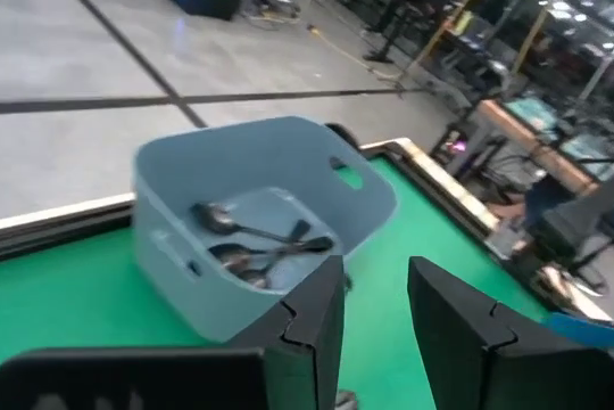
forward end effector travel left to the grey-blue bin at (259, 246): 31 centimeters
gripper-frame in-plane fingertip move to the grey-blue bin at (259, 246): Left 11 centimeters, down 14 centimeters
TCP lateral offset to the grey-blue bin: Left 11 centimeters
